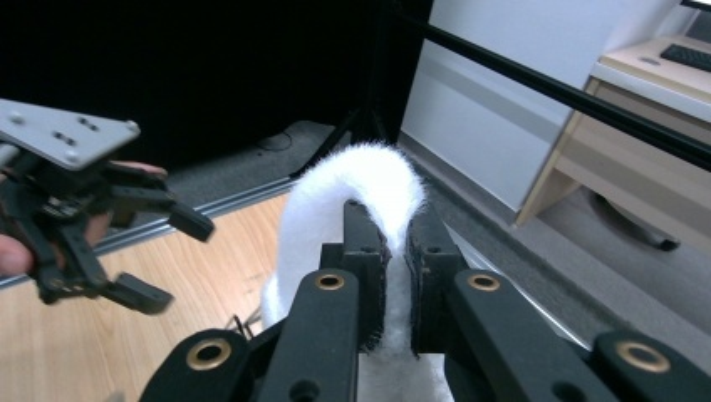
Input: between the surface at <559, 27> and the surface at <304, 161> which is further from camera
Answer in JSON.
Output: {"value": "surface at <304, 161>"}
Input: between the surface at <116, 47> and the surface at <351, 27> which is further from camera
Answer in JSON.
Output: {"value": "surface at <351, 27>"}
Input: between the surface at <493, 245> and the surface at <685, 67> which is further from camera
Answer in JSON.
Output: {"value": "surface at <493, 245>"}
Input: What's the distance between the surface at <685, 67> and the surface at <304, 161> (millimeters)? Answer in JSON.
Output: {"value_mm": 1431}
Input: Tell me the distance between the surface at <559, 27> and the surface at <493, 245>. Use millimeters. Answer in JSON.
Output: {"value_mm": 808}
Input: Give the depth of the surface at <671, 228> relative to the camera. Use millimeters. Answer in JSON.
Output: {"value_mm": 1138}
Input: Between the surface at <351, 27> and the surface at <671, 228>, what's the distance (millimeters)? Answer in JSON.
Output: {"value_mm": 1391}
